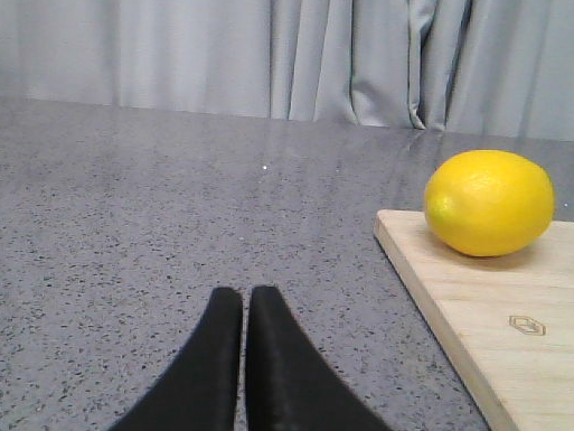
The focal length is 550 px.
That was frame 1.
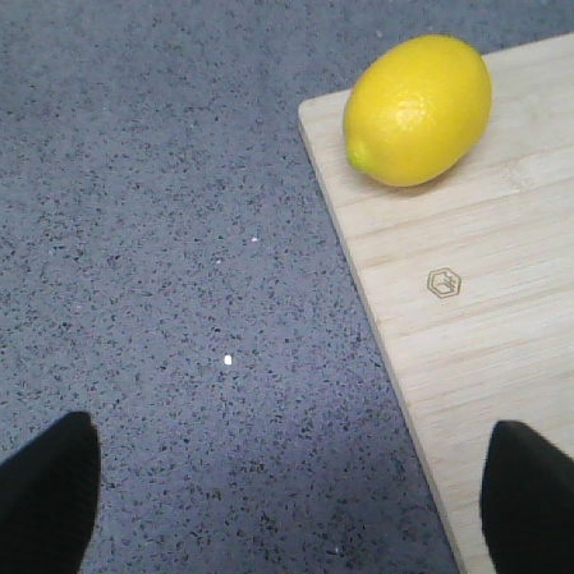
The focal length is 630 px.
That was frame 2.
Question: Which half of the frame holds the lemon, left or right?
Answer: Right

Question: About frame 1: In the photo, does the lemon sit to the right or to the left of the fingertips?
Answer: Right

